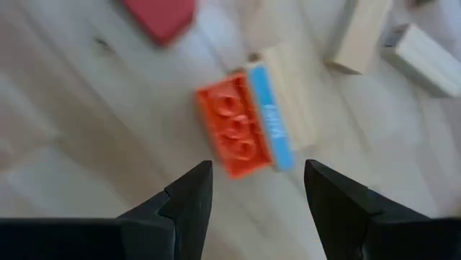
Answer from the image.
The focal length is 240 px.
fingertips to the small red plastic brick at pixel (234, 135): 5 centimeters.
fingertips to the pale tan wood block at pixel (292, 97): 9 centimeters.
